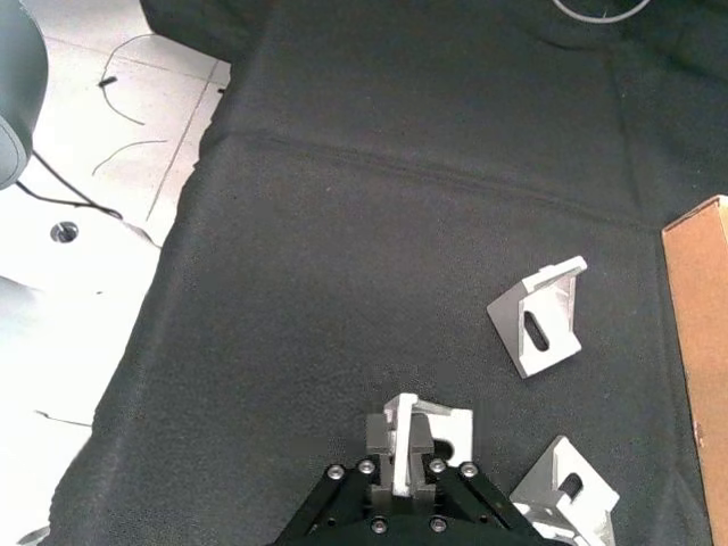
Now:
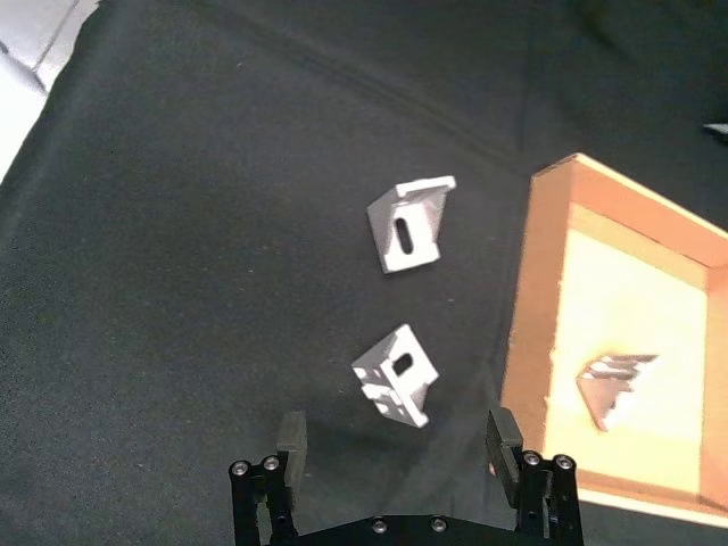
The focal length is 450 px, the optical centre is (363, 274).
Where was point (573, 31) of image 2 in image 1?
[658, 70]
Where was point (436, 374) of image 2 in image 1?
[615, 495]
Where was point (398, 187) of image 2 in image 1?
[525, 281]
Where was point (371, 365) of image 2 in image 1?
[539, 502]
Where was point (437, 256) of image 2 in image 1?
[578, 347]
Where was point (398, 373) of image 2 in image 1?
[570, 501]
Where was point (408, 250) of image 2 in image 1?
[544, 346]
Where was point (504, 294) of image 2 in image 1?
[670, 376]
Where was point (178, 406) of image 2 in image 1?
out of view
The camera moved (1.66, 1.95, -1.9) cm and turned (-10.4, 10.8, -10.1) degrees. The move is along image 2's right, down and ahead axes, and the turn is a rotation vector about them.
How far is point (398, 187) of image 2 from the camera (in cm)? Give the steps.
In image 1: (525, 281)
Lens distortion: small
With the camera's turn undone = (525, 281) rotated by (10.4, -10.8, 10.1) degrees = (439, 221)
Parallax in x = 439 - 398 = 41 px
Pixels from centre = 439 - 363 = 76 px
Depth = (focal length · move right - pixels from centre · move ahead) / parallax = (450 · 1.66 - 76 · (-1.9)) / 41 = (747 - (-144.4)) / 41 = 891.4 / 41 = 21.7 cm
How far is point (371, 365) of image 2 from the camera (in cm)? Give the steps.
In image 1: (539, 502)
Lens distortion: small
With the camera's turn undone = (539, 502) rotated by (10.4, -10.8, 10.1) degrees = (408, 416)
Parallax in y = 416 - 365 = 51 px
Pixels from centre = 416 - 274 = 142 px
Depth = (focal length · move down - pixels from centre · move ahead) / parallax = (450 · 1.95 - 142 · (-1.9)) / 51 = (877.5 - (-269.8)) / 51 = 1147.3 / 51 = 22.5 cm
